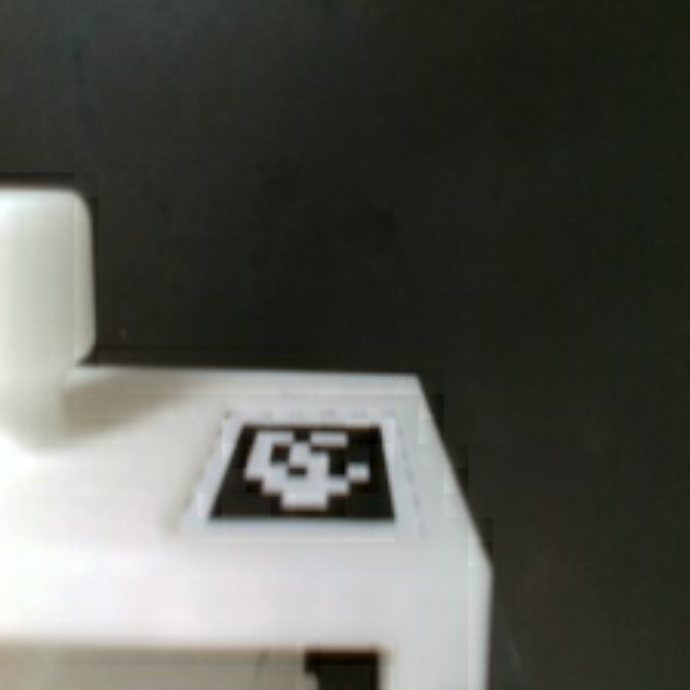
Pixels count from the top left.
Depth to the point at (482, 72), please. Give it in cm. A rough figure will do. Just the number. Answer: 13
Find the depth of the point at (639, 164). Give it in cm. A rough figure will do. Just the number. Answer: 14
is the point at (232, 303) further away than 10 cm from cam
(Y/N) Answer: Y.
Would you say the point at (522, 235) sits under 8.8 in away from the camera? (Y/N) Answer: Y.
